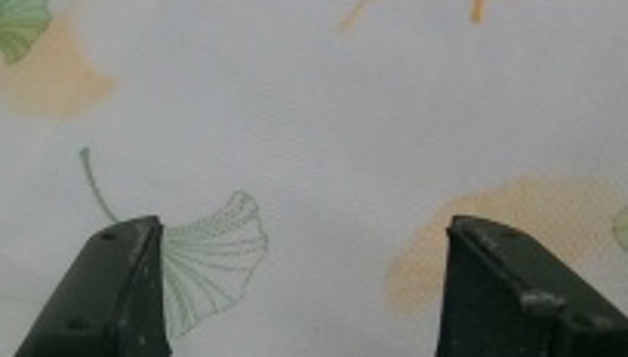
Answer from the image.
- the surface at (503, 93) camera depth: 169 millimeters
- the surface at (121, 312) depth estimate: 77 millimeters
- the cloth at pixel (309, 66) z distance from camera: 181 millimeters
